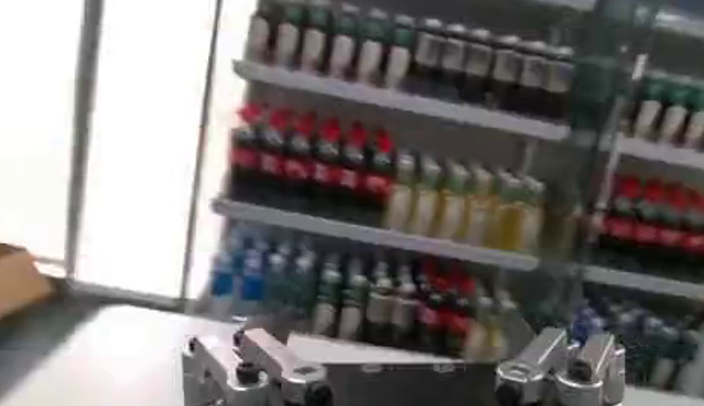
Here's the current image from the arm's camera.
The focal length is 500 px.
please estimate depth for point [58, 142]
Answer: By my estimate, point [58, 142] is 1.92 metres from the camera.
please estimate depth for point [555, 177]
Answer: By my estimate, point [555, 177] is 1.33 metres from the camera.
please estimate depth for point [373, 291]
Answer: By my estimate, point [373, 291] is 1.36 metres from the camera.
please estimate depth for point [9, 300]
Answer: By my estimate, point [9, 300] is 1.73 metres from the camera.
